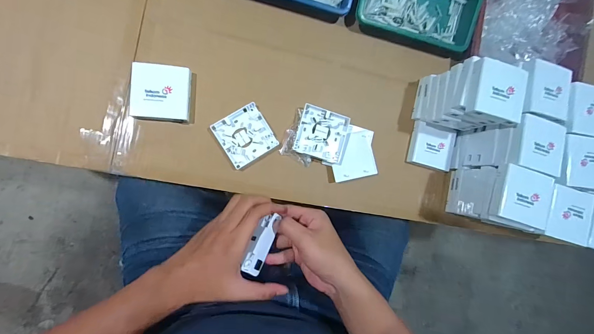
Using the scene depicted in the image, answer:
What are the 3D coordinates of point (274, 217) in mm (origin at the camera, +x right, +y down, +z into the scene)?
(-30, 70, 390)

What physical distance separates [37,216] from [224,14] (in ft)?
3.626

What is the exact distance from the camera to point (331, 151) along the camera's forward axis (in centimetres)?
50.4

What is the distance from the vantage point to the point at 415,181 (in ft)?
1.815

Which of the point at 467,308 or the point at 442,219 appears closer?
the point at 442,219

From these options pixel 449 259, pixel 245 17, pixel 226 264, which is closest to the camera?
pixel 226 264

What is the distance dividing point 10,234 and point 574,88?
65.37 inches

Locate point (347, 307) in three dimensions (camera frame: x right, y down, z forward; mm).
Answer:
(64, 176, 350)

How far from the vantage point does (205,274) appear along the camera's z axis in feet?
1.128

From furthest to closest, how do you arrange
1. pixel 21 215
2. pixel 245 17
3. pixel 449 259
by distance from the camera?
pixel 449 259
pixel 21 215
pixel 245 17

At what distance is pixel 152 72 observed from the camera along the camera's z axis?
44.6cm

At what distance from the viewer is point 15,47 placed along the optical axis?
0.436 metres

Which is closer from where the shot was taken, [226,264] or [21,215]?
[226,264]

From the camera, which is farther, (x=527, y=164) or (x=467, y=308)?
(x=467, y=308)

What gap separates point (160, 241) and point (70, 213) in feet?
3.007

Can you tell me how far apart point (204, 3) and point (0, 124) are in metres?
0.367

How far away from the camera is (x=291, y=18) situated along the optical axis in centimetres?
53.6

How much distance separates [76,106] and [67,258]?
922mm

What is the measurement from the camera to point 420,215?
55.5 cm

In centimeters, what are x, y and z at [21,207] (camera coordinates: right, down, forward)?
(-101.3, 14.7, 104.8)

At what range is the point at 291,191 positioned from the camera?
505 millimetres

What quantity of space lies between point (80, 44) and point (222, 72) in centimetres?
22.7

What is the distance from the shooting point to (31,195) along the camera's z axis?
3.457 ft
